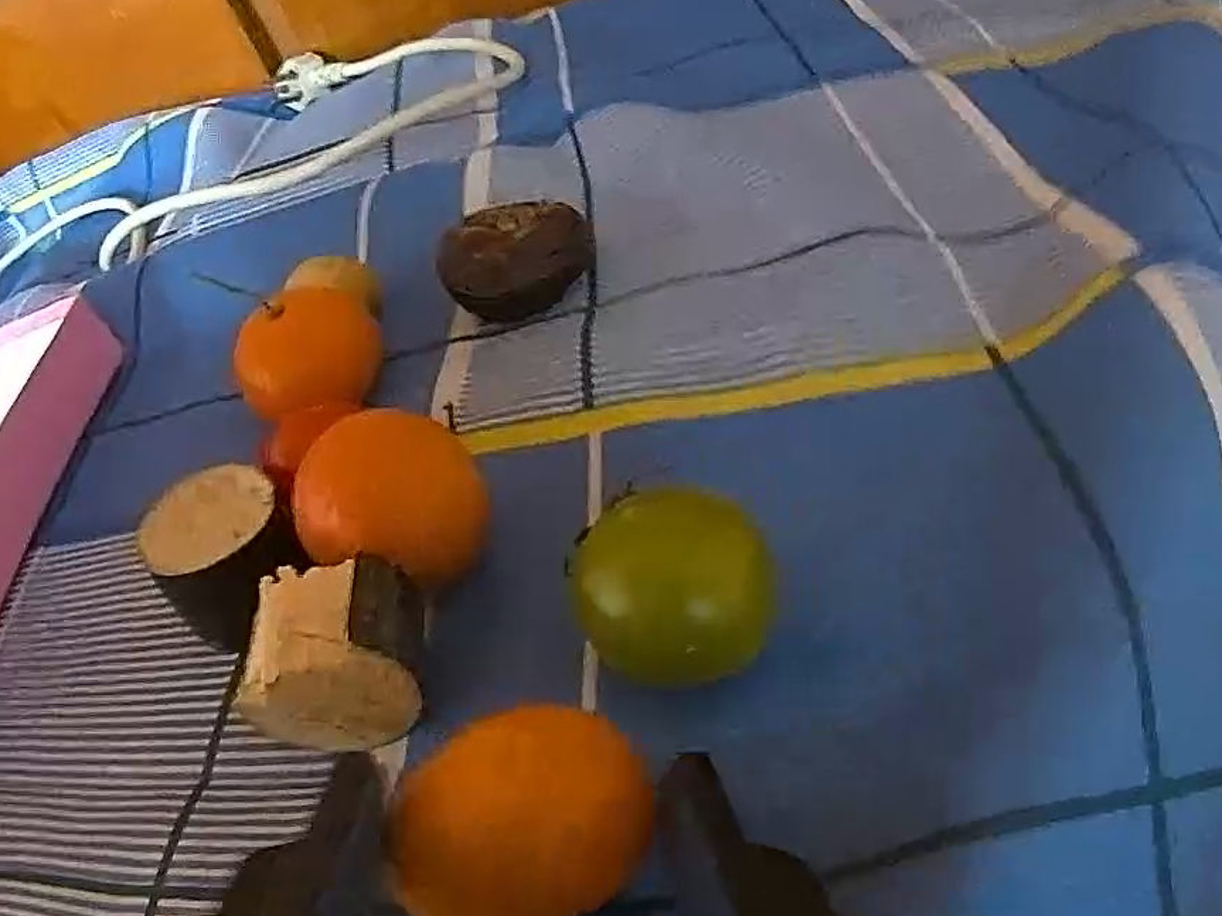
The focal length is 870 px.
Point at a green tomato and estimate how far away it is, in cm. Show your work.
Position in the image: (669, 579)
Endpoints: (574, 599), (772, 574)
Size in the image = √((772 − 574)² + (599 − 574)²) = 200 px
Physical size ≈ 3.2 cm
Depth = focal length × physical size ÷ size in the image = 870 × 3.2 ÷ 200 = 13.9 cm
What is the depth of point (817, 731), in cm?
13.1
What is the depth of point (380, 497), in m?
0.160
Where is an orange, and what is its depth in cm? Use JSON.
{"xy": [520, 828], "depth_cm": 10.5}
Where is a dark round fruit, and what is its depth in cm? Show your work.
Position in the image: (511, 259)
Endpoints: (441, 279), (593, 241)
Size in the image = √((593 − 441)² + (279 − 241)²) = 157 px
Physical size ≈ 4.3 cm
Depth = focal length × physical size ÷ size in the image = 870 × 4.3 ÷ 157 = 23.8 cm
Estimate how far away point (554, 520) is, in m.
0.181
